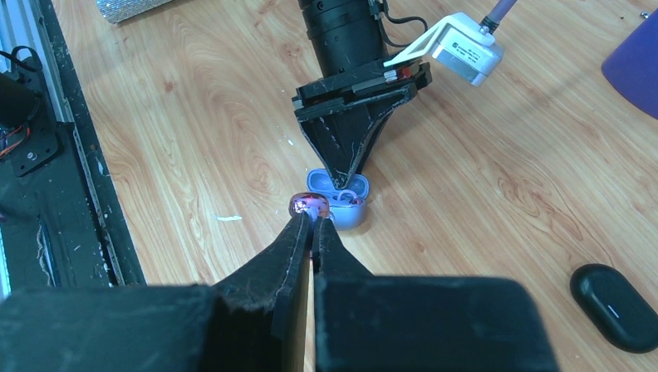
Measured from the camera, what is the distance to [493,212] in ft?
1.066

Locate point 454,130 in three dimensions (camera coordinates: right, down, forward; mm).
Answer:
(127, -56, 358)

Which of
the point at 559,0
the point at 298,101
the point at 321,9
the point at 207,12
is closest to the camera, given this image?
the point at 321,9

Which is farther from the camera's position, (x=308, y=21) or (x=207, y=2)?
(x=207, y=2)

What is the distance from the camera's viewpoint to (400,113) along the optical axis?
0.377 meters

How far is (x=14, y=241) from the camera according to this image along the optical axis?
0.432 meters

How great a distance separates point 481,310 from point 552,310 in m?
0.321

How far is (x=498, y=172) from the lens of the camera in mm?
335

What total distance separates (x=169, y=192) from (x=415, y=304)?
423 mm

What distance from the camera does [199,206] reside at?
1.296 ft

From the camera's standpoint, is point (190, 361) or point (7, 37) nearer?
point (190, 361)

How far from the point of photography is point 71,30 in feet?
1.802

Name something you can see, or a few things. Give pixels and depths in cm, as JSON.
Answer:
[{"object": "closed black case", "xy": [616, 308], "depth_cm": 26.4}]

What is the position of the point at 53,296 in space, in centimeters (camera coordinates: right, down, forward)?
(-2.6, 1.0, 3.3)

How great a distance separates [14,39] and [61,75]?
12.8 cm

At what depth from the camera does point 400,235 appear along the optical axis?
33.7 cm

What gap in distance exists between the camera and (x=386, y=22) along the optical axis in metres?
0.419

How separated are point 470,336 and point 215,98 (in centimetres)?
45.3
